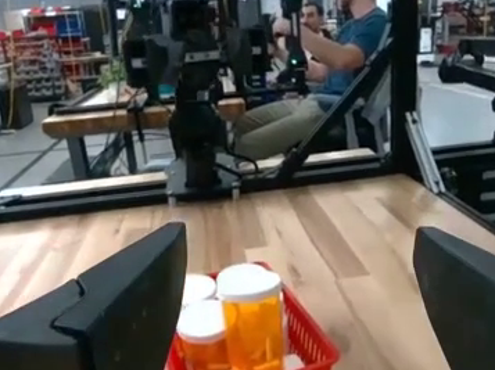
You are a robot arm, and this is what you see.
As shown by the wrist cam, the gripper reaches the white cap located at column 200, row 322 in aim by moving down.
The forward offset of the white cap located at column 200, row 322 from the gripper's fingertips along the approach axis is 0.18m.
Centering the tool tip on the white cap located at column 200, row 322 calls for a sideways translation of 0.06m to the left.
